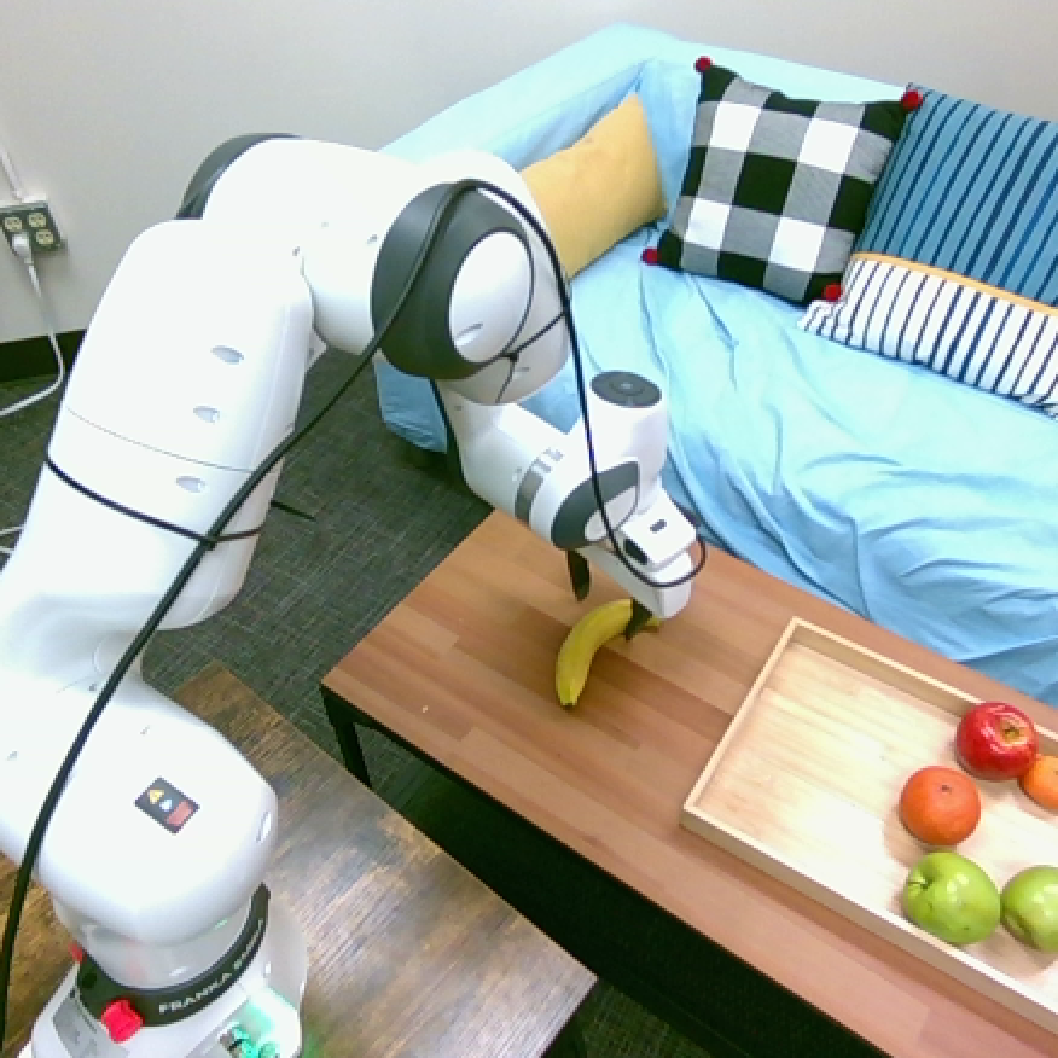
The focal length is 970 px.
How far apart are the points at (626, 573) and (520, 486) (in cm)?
21.2
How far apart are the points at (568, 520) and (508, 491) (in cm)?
6.9
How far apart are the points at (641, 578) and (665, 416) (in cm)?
19.6
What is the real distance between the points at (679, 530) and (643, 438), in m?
0.13
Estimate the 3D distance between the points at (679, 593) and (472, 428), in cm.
30.4
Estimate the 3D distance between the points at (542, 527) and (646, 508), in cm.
13.7
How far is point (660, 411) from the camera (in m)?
0.91
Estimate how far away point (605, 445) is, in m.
0.89
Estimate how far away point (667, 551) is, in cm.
98.4
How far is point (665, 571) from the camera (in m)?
1.00
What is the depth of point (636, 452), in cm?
91.2
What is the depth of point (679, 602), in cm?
103.7
